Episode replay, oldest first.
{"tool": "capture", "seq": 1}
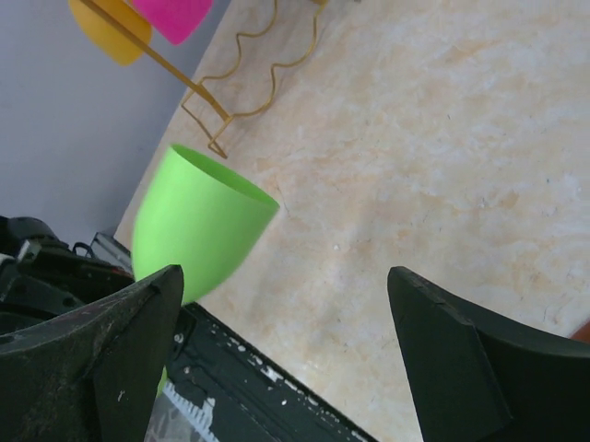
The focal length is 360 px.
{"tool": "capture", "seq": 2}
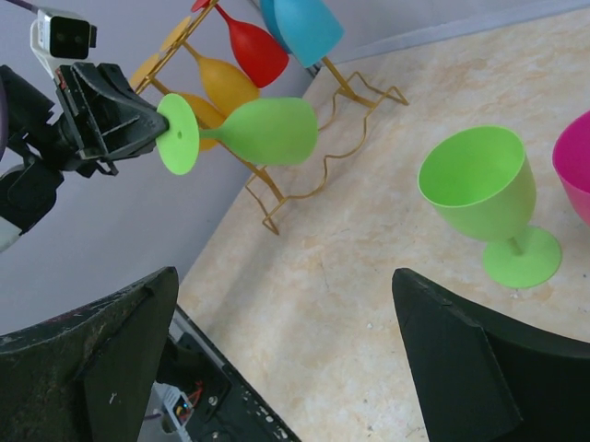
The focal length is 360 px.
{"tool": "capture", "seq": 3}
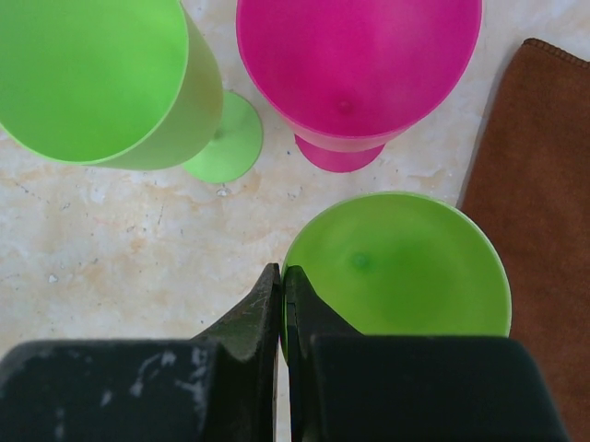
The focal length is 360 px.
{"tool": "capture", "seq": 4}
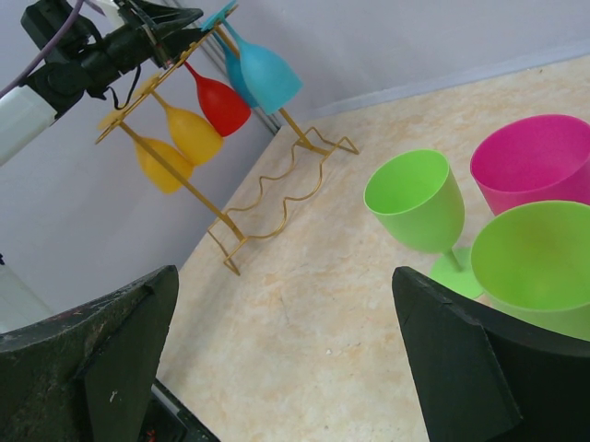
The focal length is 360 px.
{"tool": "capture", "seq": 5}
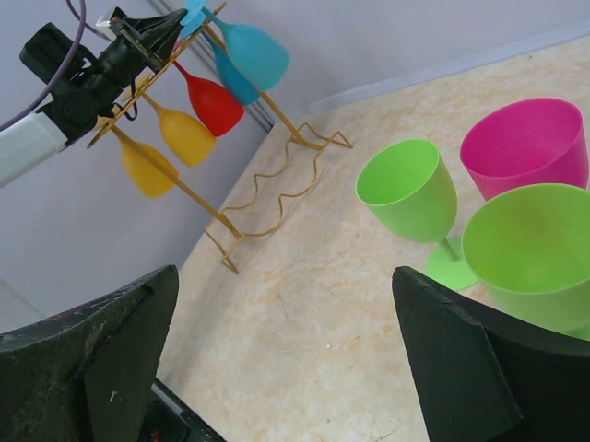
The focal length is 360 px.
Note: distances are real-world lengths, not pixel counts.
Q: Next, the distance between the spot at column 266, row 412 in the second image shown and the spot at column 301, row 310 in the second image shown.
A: 149 millimetres
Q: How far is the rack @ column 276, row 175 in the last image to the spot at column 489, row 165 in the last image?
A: 576 millimetres
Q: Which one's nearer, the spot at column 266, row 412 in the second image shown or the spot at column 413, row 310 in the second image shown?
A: the spot at column 413, row 310 in the second image shown
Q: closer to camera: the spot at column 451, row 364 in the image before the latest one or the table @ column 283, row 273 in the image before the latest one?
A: the spot at column 451, row 364 in the image before the latest one
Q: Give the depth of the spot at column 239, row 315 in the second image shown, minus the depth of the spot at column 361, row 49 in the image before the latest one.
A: -112 millimetres
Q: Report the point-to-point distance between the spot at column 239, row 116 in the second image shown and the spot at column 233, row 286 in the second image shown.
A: 396 millimetres
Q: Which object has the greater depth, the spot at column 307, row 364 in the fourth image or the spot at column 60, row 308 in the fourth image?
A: the spot at column 60, row 308 in the fourth image
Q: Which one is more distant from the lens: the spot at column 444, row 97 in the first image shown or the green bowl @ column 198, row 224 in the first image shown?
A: the spot at column 444, row 97 in the first image shown
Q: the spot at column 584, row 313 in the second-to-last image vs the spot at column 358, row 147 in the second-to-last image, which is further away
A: the spot at column 358, row 147 in the second-to-last image
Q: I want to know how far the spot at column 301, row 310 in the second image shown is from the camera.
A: 553 millimetres
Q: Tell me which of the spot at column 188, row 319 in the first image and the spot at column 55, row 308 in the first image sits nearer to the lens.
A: the spot at column 55, row 308 in the first image
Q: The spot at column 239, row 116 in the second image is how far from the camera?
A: 391 millimetres
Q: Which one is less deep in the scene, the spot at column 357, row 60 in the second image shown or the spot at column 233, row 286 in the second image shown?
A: the spot at column 233, row 286 in the second image shown
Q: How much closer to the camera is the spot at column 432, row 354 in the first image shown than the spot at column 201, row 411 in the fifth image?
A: 433 millimetres
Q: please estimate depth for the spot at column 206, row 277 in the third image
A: 300 millimetres
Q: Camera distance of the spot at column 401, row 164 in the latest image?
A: 370 millimetres
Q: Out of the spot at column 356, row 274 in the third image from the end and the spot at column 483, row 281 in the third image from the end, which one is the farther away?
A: the spot at column 356, row 274 in the third image from the end
